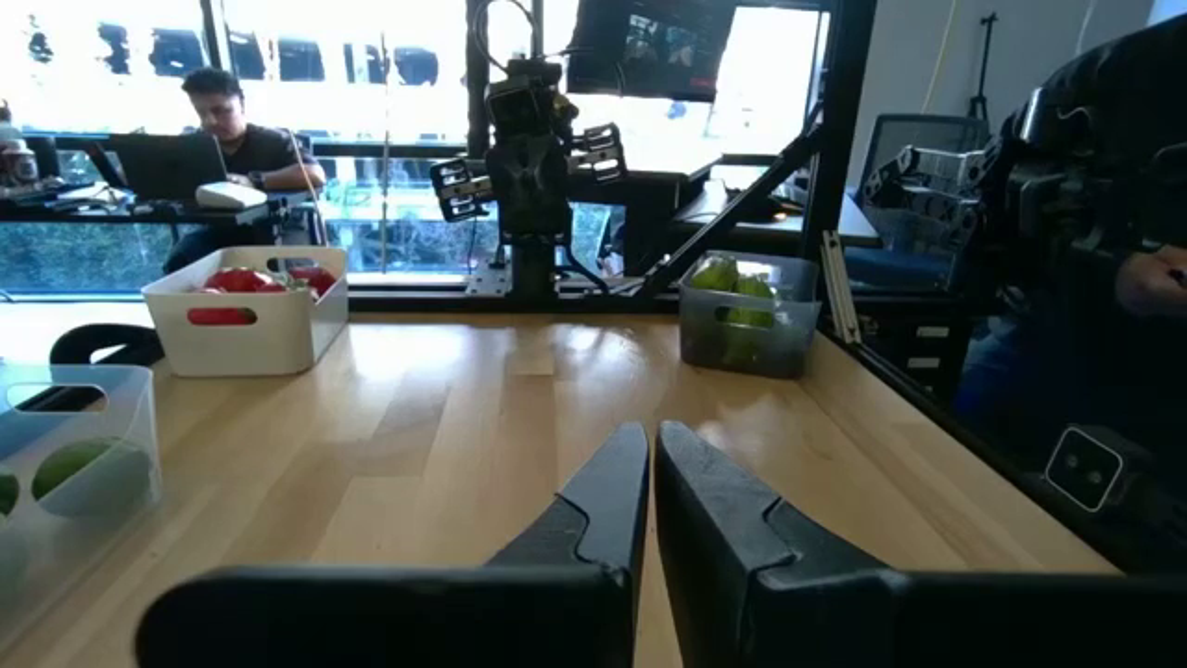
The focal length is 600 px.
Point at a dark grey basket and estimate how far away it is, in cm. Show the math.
Position in the image: (744, 349)
Edge pixels: (682, 307), (817, 321)
Size in the image = √((817 - 682)² + (321 - 307)²) = 136 px
True size ≈ 13.0 cm
Distance = focal length · true size / size in the image = 600 · 13.0 / 136 = 57.4 cm
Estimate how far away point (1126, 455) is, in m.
0.371
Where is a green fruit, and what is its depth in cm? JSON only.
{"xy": [714, 277], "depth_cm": 65.8}
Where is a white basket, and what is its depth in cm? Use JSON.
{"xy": [273, 346], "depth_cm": 55.6}
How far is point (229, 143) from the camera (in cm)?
241.5
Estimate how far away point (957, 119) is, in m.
2.998
